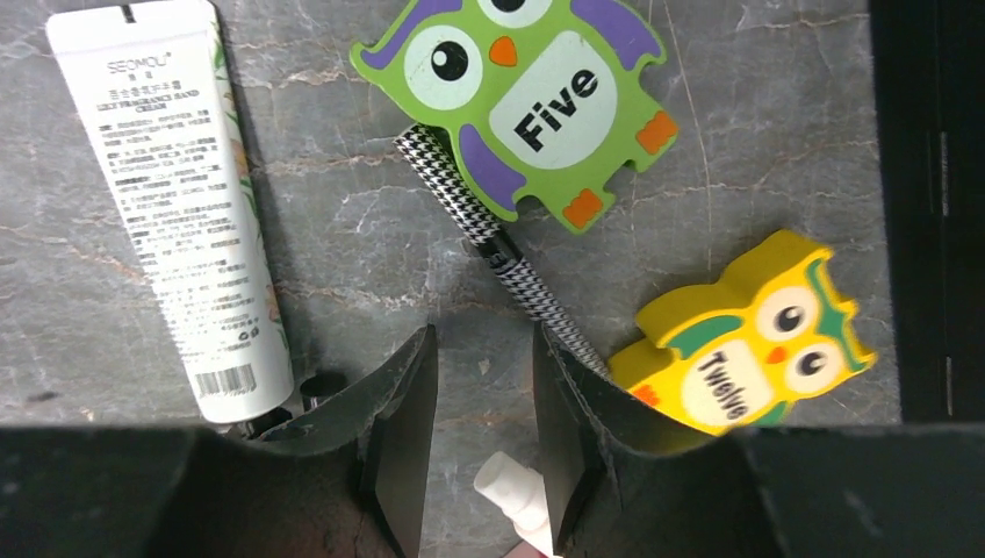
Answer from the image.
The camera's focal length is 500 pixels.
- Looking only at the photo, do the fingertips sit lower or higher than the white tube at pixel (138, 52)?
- Lower
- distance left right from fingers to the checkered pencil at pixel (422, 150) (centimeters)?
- Left by 1.6 cm
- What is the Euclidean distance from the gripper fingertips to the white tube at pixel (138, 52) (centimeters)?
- About 11.2 cm
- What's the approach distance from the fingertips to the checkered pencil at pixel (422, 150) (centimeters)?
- About 2.7 cm
